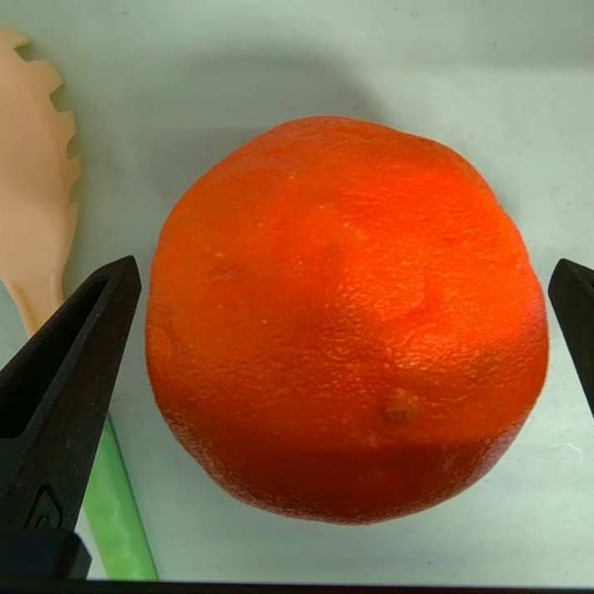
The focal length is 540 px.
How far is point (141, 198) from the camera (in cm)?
13.5
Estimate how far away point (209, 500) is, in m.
0.17
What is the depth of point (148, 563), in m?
0.17
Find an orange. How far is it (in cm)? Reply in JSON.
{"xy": [348, 332], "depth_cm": 6.7}
